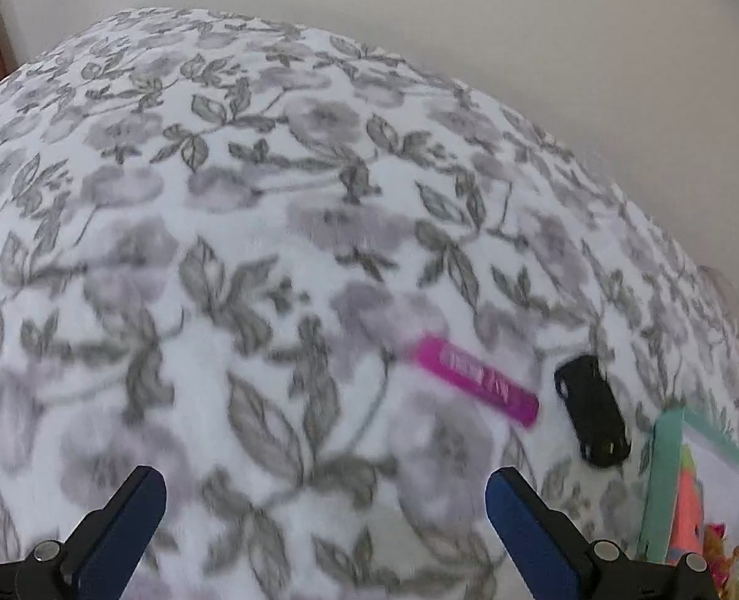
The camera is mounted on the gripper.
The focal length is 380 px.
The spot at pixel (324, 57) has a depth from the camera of 0.35 m.
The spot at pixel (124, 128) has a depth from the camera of 0.25 m.
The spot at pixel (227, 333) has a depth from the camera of 0.18 m.
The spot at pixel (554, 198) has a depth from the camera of 0.31 m.
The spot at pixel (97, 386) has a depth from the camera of 0.15 m.
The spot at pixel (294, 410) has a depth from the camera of 0.17 m.
